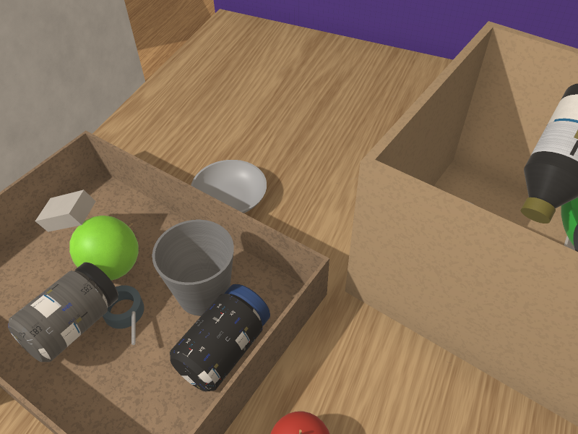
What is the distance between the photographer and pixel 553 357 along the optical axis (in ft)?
1.66

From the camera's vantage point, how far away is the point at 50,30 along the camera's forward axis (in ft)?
3.47

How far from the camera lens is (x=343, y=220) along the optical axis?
0.74 metres

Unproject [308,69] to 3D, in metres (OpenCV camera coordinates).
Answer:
(0.035, -0.266, 0.968)

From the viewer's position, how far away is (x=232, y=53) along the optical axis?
1006 millimetres

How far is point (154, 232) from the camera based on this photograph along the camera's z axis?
0.72 metres

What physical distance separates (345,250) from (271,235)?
0.390 ft

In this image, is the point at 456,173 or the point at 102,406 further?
the point at 456,173

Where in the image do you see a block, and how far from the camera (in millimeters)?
[66,211], 630 millimeters

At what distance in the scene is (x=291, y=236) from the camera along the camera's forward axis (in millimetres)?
719

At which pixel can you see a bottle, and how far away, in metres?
[554, 162], 0.531 metres

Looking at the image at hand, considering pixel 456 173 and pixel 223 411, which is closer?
pixel 223 411

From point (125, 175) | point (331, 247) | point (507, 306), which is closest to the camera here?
point (507, 306)

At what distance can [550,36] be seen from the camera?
2.892 feet

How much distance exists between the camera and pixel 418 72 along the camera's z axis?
0.96 metres

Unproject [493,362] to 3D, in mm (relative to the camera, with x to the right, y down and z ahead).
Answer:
(217, 154, 568)

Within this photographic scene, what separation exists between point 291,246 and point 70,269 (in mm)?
291

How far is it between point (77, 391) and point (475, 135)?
603 mm

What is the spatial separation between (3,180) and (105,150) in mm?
442

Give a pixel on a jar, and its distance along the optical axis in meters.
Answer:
(63,312), 0.556 meters
